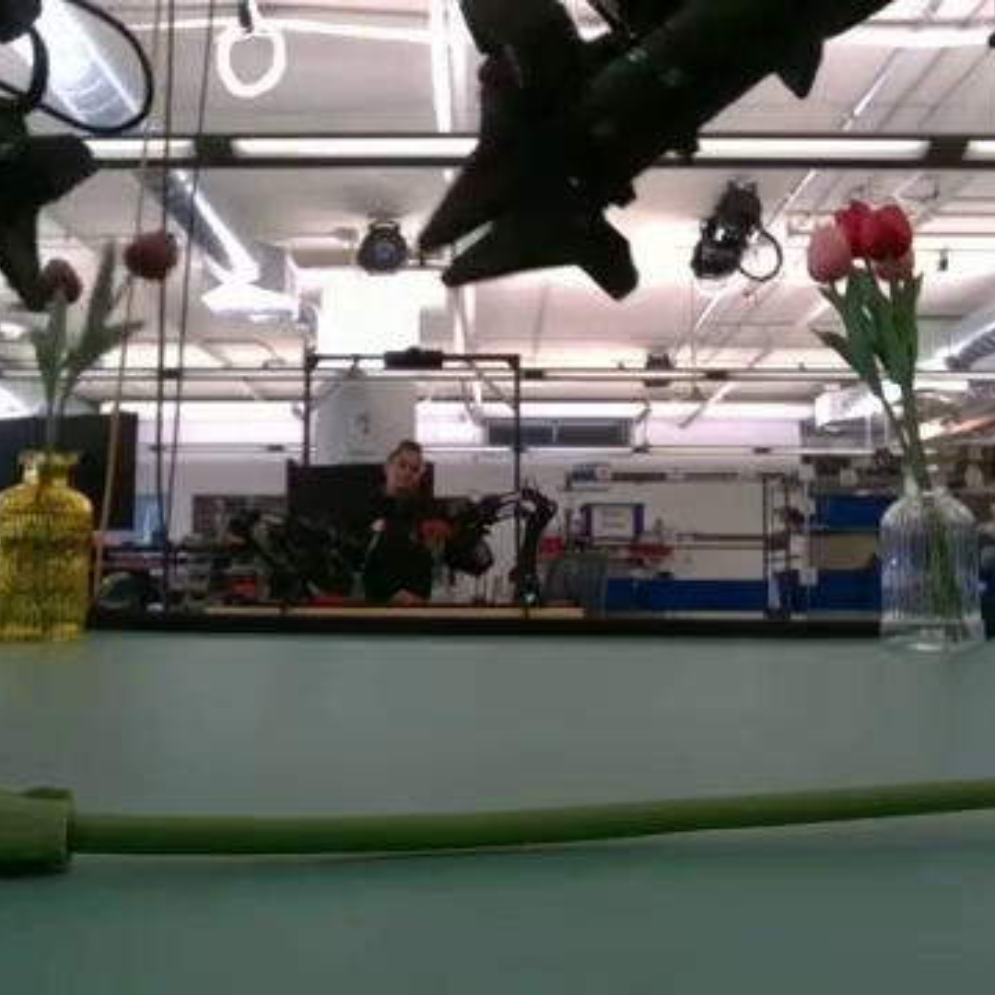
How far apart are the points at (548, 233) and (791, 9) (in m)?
0.155
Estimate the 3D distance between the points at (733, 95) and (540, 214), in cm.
11.2
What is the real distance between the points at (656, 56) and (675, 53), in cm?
0.9
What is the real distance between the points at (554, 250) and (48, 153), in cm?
30.2
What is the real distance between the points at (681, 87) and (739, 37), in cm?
3.9
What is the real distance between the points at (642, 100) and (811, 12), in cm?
11.1
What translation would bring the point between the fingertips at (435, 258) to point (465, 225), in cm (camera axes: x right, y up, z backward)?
1.6, 1.0, 2.3
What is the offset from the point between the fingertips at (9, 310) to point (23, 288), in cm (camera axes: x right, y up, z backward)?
2.4, 0.8, 2.8
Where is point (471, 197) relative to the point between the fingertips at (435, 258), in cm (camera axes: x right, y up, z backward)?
1.9, 2.2, 2.8
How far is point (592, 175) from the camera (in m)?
0.480
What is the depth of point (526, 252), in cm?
46.9
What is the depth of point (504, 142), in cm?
44.2
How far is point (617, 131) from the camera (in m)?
0.428
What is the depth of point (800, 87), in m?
0.459
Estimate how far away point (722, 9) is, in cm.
43.2
